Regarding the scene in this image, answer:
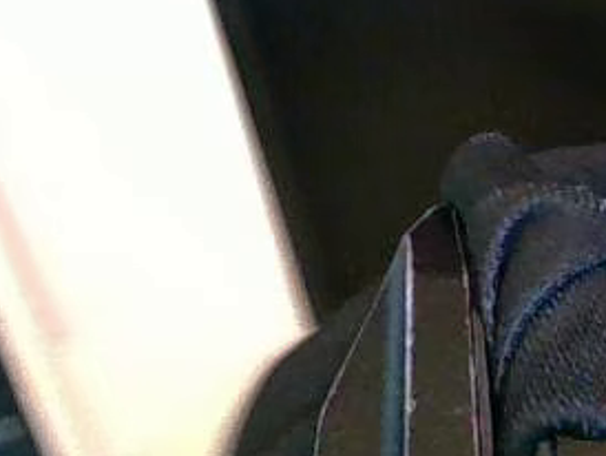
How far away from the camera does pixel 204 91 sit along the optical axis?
0.925 m

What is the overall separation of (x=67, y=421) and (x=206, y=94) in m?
0.419

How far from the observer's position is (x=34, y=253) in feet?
3.309

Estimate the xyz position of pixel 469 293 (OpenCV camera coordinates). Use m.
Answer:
(0.016, 0.006, 0.085)

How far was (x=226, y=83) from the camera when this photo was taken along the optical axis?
921mm

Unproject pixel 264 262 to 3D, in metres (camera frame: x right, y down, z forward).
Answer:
(-0.039, 0.034, 0.998)

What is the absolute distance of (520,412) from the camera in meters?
0.072

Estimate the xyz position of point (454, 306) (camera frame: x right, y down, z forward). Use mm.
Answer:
(14, 7, 83)

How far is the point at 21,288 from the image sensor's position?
102.7cm

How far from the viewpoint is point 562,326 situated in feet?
0.253

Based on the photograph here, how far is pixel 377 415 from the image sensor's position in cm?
7.7

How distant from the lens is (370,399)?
79mm

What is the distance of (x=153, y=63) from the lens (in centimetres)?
91.6
